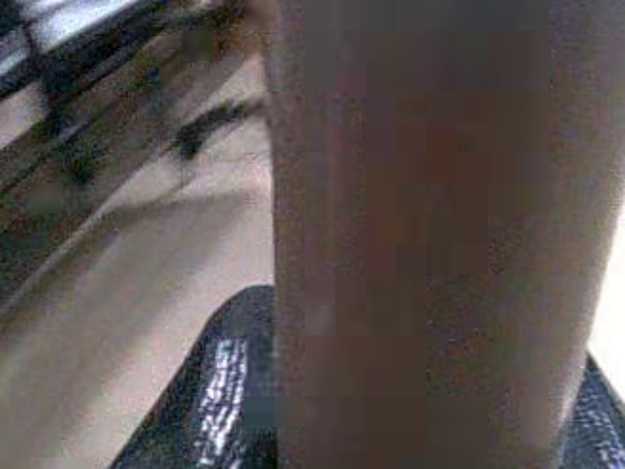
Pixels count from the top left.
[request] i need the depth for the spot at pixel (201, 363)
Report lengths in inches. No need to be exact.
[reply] Roughly 3 in.
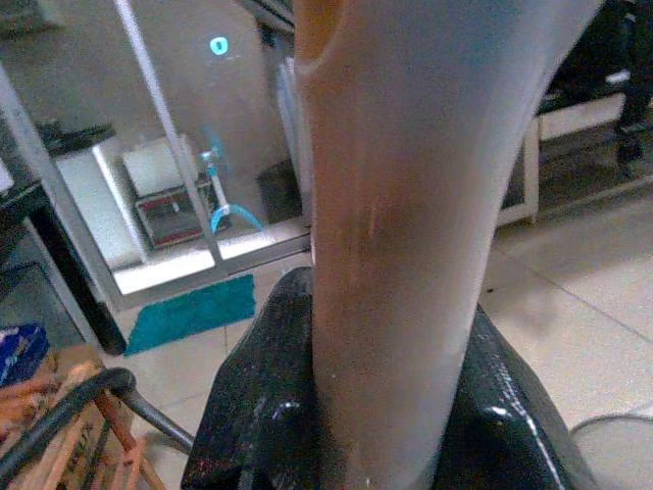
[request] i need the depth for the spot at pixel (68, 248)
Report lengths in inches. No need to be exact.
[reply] Roughly 49 in.
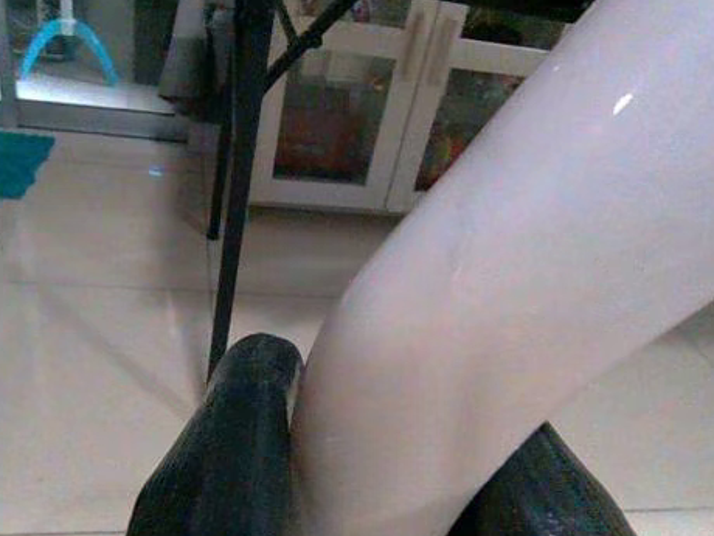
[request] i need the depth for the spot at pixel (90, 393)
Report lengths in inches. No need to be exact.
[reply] Roughly 35 in.
